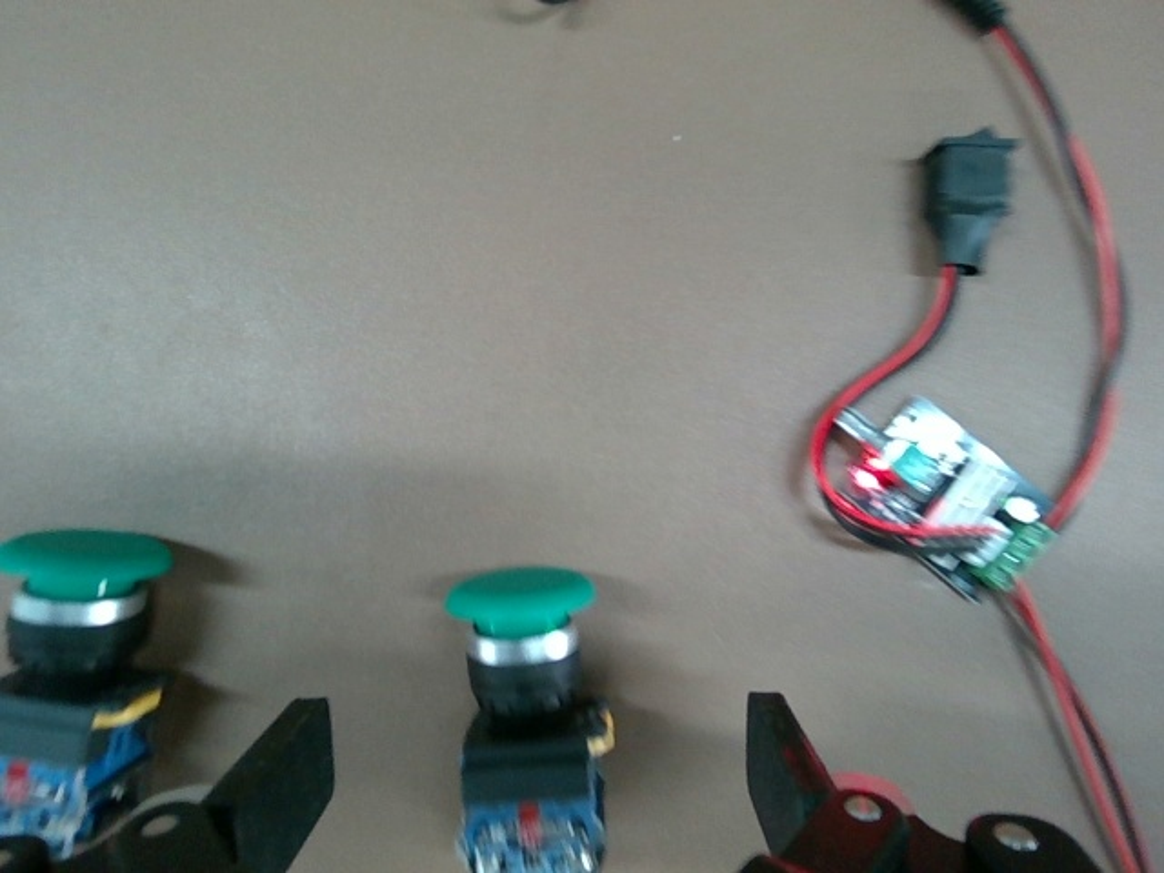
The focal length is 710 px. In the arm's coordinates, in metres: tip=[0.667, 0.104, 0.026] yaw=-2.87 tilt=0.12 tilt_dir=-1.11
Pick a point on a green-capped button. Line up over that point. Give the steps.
Green-capped button: pixel (524, 719)
Spot straight below the gripper: (548, 693)
Error right in the picture ≈ -0.006 m
Error up in the picture ≈ -0.008 m
Picture right, in the arm's axes = (cos(yaw), sin(yaw)) = (cos(-2.87), sin(-2.87)) = (-0.963, -0.268)
Picture up, in the arm's axes = (-sin(yaw), cos(yaw)) = (0.268, -0.963)
Move = error right × picture right + error up × picture up = -0.006 × (-0.963, -0.268) + (-0.008) × (0.268, -0.963) = (0.004, 0.009) m
New position = tip + move = (0.667, 0.104) + (0.004, 0.009) = (0.671, 0.113) m
Distance to move = √(0.004² + 0.009²) = 0.010 m
Lined up before moving (within 0.02 m)? 0.010 < 0.02, so yes
